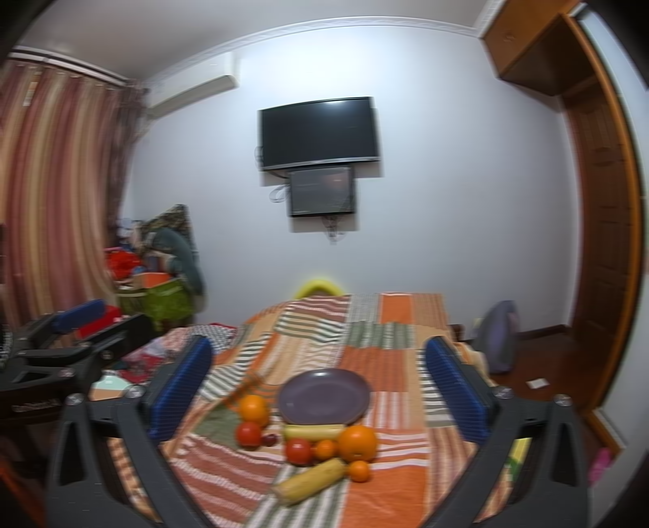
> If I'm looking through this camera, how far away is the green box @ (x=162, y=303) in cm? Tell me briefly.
Maybe 141 centimetres.
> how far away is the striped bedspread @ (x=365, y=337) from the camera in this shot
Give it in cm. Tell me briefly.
About 69 centimetres from the camera.
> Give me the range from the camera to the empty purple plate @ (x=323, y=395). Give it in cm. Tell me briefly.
Around 47 centimetres.
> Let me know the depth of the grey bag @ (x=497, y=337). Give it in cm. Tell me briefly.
About 117 centimetres.
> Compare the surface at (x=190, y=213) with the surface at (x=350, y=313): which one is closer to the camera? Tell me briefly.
Closer: the surface at (x=350, y=313)
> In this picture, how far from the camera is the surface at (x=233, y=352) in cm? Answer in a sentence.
The surface at (x=233, y=352) sits about 72 centimetres away.
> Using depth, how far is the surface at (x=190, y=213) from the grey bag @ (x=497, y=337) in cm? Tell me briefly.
Looks like 223 centimetres.
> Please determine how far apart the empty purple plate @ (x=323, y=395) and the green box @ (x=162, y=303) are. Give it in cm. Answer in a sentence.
My estimate is 139 centimetres.
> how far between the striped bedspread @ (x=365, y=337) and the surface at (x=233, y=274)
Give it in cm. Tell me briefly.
Roughly 125 centimetres in a straight line.
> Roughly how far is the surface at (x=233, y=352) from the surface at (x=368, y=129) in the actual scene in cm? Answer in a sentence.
I get 136 centimetres.
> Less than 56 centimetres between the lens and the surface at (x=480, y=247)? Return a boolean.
False
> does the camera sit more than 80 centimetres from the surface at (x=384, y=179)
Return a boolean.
True
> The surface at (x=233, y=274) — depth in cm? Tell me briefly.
Looks like 170 centimetres.
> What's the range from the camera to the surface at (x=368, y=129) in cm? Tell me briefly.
130 centimetres or so.
